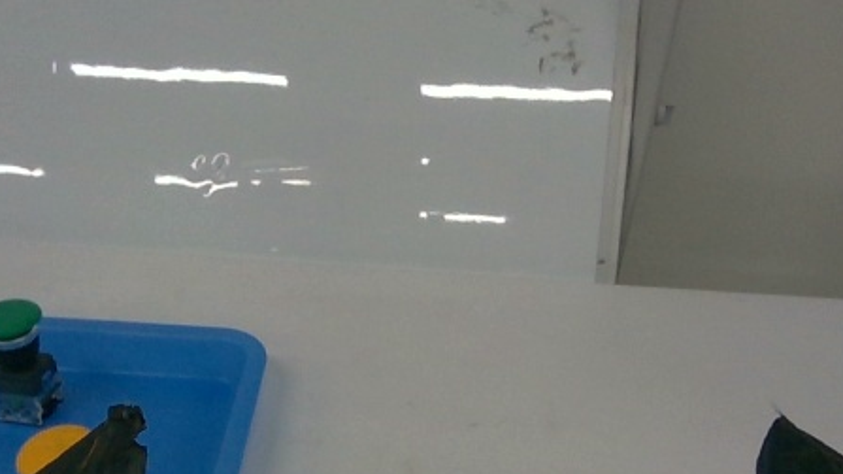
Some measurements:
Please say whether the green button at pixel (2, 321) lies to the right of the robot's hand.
no
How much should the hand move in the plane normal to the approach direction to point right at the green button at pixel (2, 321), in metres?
Shift 0.237 metres to the left and 0.175 metres down.
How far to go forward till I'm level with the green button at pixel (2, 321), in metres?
Looks like 0.291 metres.
